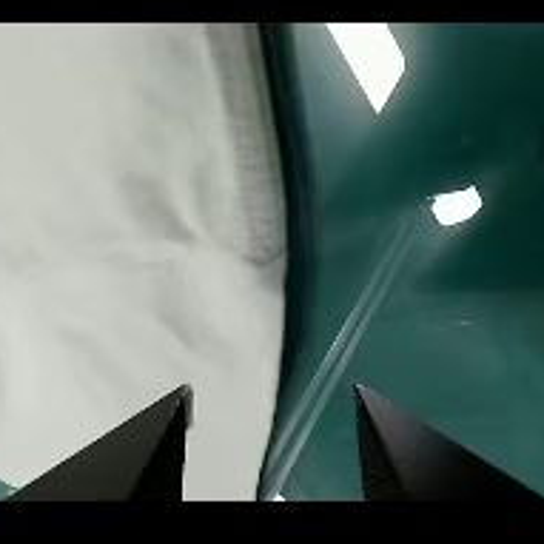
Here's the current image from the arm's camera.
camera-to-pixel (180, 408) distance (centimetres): 14.9
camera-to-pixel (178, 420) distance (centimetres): 14.7
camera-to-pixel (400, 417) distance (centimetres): 14.1
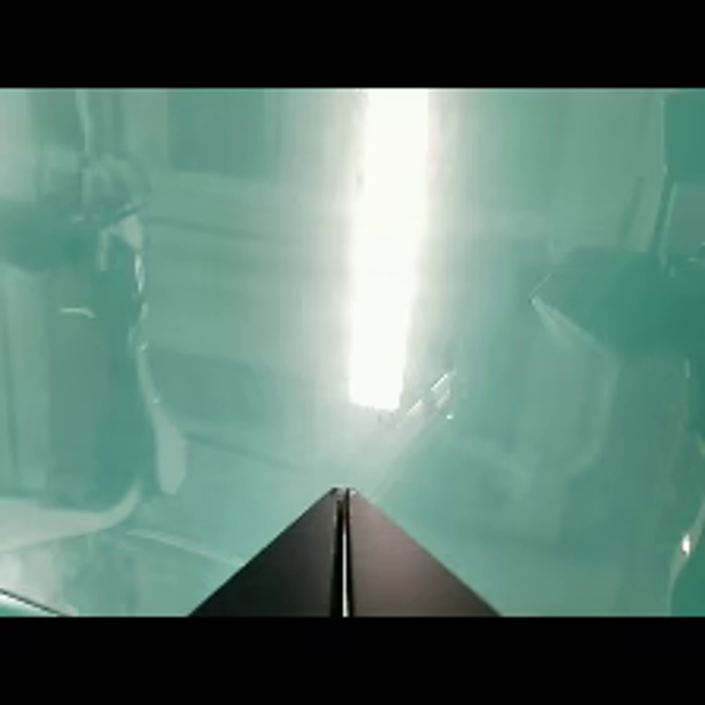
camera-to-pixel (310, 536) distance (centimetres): 13.6
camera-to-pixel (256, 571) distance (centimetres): 12.1
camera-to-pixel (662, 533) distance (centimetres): 27.0
